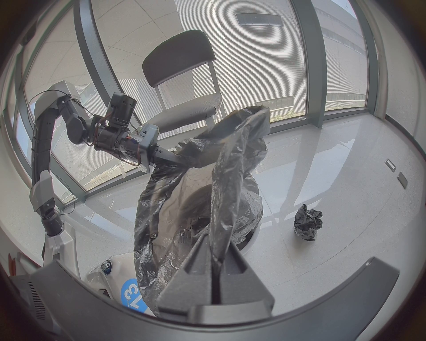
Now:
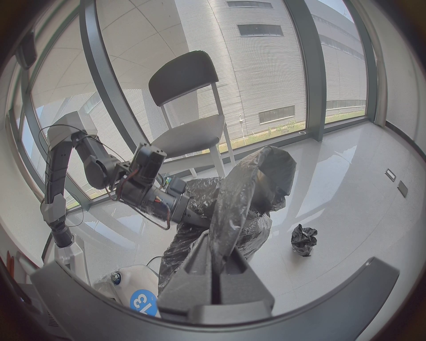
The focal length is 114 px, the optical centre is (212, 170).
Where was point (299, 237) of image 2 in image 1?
[304, 219]
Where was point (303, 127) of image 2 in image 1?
[303, 113]
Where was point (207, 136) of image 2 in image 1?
[202, 107]
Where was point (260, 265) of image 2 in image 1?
[260, 252]
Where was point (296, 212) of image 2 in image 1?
[296, 196]
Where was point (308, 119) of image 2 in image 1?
[308, 106]
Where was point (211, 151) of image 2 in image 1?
[207, 124]
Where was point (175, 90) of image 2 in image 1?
[169, 70]
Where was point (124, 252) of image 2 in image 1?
[119, 242]
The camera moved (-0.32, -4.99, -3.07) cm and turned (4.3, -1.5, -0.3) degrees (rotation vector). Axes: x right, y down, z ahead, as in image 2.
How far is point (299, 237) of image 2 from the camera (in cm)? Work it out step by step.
Same point in image 1: (304, 219)
Lens distortion: too large to triangulate
Depth by eye ≈ 28.5 cm
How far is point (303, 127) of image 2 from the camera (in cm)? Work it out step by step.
Same point in image 1: (303, 113)
Lens distortion: too large to triangulate
Depth by eye ≈ 85.5 cm
